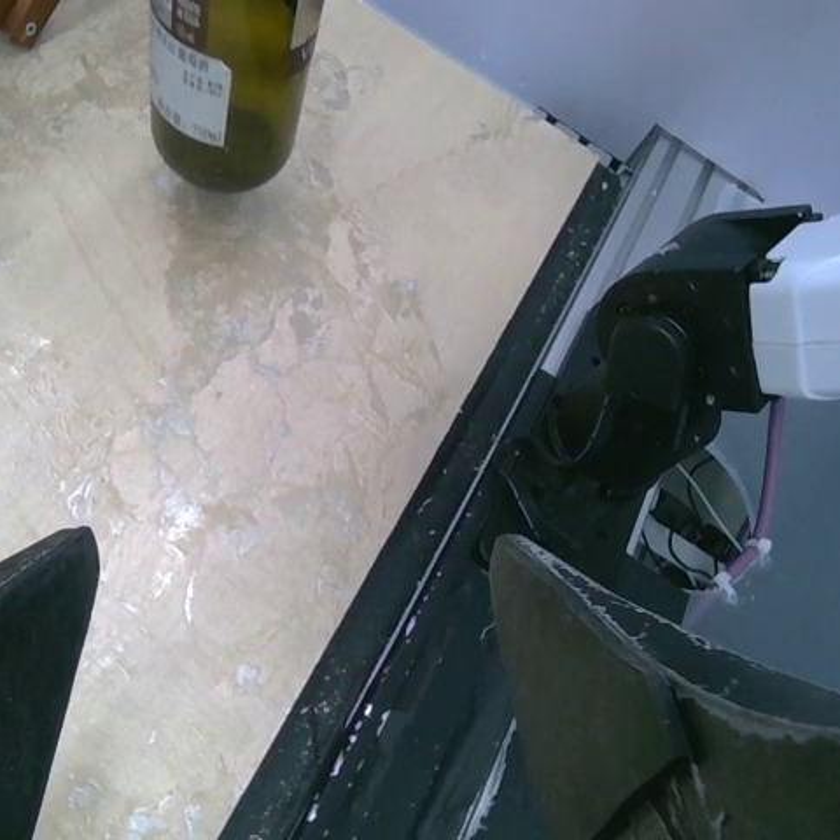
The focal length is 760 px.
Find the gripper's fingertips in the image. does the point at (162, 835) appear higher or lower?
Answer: Lower
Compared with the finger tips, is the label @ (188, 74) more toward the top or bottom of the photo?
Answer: Top
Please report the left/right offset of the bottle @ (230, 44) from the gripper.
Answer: 3.5 centimetres left
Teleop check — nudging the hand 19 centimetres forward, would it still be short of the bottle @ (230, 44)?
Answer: Yep
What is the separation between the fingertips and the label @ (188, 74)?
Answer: Approx. 25.9 centimetres
